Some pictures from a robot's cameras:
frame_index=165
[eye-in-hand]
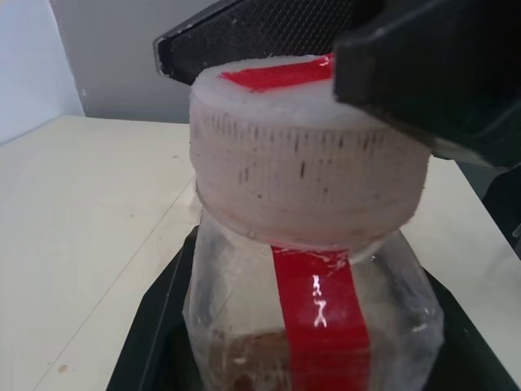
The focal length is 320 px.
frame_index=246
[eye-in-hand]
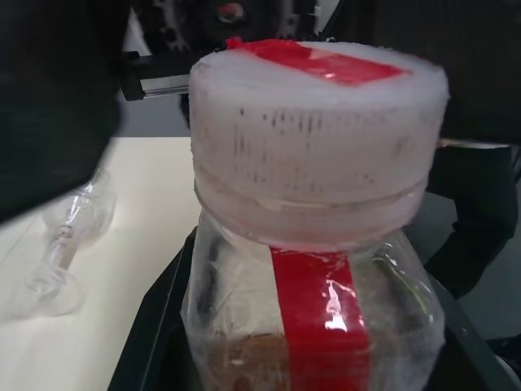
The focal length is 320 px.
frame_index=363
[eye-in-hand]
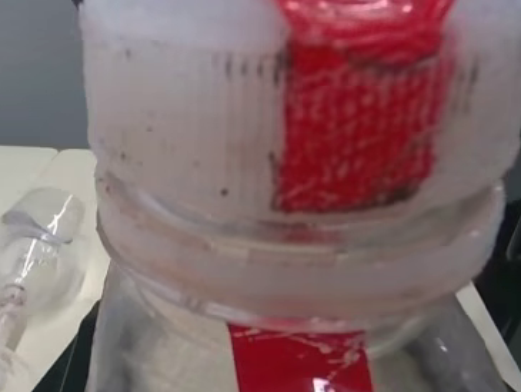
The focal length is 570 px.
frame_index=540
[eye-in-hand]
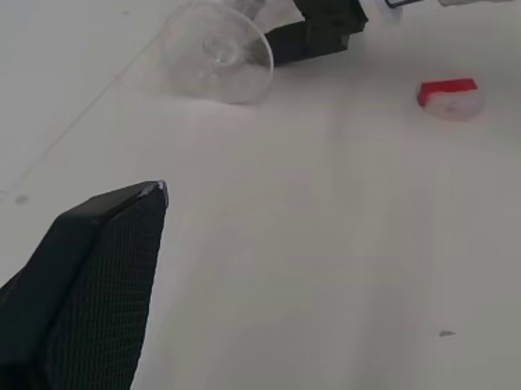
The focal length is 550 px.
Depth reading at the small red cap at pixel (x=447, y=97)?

33.1 centimetres

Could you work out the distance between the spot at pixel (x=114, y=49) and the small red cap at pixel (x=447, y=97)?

22.6 centimetres

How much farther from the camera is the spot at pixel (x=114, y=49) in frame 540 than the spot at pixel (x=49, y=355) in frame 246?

12.5 centimetres

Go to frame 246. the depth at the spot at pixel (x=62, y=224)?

32.6 centimetres

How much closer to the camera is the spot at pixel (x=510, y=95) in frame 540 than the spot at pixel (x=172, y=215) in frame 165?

6.2 centimetres

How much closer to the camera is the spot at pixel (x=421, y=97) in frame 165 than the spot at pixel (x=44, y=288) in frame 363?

31.2 centimetres

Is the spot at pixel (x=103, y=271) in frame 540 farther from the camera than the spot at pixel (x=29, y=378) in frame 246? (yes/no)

no

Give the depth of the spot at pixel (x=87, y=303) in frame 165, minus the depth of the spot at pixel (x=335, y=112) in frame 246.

21.4 centimetres

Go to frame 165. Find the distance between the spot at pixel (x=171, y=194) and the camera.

43.1 centimetres

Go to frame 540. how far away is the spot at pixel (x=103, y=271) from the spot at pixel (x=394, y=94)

28.8 centimetres

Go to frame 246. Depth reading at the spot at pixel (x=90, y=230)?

35.0 centimetres

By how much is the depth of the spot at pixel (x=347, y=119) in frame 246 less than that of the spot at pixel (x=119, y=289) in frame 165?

22.6 centimetres

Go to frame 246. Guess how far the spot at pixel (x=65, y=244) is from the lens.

30.8 centimetres

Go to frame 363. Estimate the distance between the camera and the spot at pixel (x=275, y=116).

6.7 centimetres

